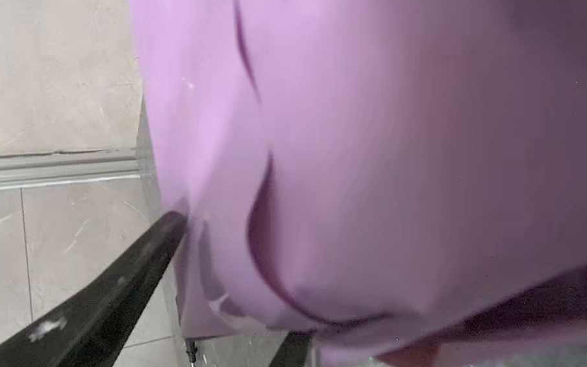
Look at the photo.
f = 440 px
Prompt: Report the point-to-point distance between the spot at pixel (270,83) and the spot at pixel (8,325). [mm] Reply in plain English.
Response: Looks like 648 mm.

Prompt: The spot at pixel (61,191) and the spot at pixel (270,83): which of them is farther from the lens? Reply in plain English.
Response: That would be the spot at pixel (61,191).

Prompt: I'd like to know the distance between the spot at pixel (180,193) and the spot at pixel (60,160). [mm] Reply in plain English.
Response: Best guess: 623 mm.

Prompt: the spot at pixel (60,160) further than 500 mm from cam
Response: Yes.

